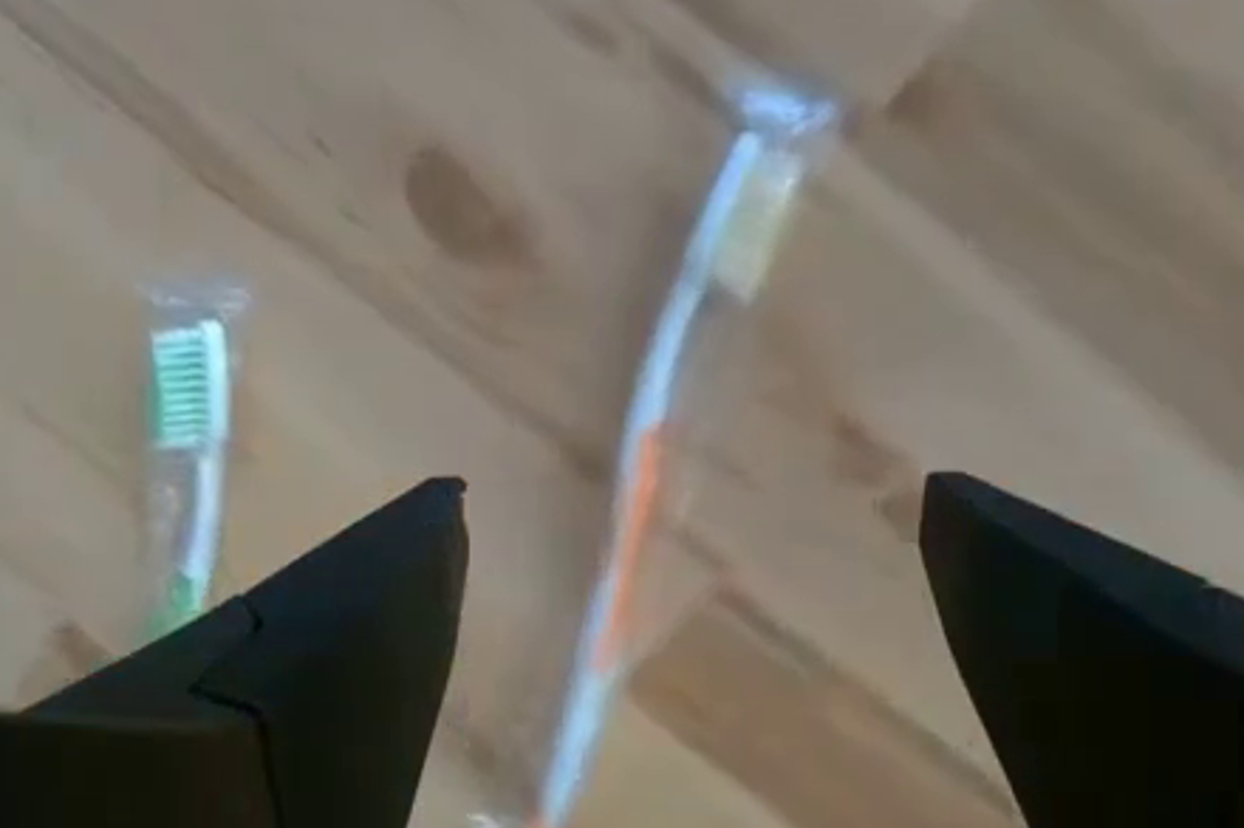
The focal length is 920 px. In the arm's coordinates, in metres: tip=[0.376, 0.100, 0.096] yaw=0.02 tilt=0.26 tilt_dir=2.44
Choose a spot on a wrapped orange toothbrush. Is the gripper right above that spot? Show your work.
Wrapped orange toothbrush: at (651, 450)
Where the gripper would land: (758, 351)
Error right in the image ≈ -0.023 m
Error up in the image ≈ -0.024 m
Image right, in the arm's axes = (cos(yaw), sin(yaw)) = (cos(0.02), sin(0.02)) = (1.000, 0.020)
Image up, in the arm's axes = (-sin(yaw), cos(yaw)) = (-0.020, 1.000)
Move = error right × image right + error up × image up = -0.023 × (1.000, 0.020) + (-0.024) × (-0.020, 1.000) = (-0.023, -0.024) m
Goal = tip + move = (0.376, 0.100) + (-0.023, -0.024) = (0.353, 0.076) m
Distance to move = √((-0.023)² + (-0.024)²) = 0.033 m
Lined up (within 0.02 m)? 0.033 ≥ 0.02, so no
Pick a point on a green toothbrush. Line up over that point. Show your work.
Green toothbrush: at (182, 450)
Where the gripper would land: (758, 351)
Error right in the image ≈ -0.138 m
Error up in the image ≈ -0.027 m
Image right, in the arm's axes = (cos(yaw), sin(yaw)) = (cos(0.02), sin(0.02)) = (1.000, 0.020)
Image up, in the arm's axes = (-sin(yaw), cos(yaw)) = (-0.020, 1.000)
Move = error right × image right + error up × image up = -0.138 × (1.000, 0.020) + (-0.027) × (-0.020, 1.000) = (-0.137, -0.030) m
Goal = tip + move = (0.376, 0.100) + (-0.137, -0.030) = (0.239, 0.070) m
Distance to move = √((-0.137)² + (-0.030)²) = 0.140 m
Lined up before the move (within 0.02 m)? 0.140 ≥ 0.02, so no
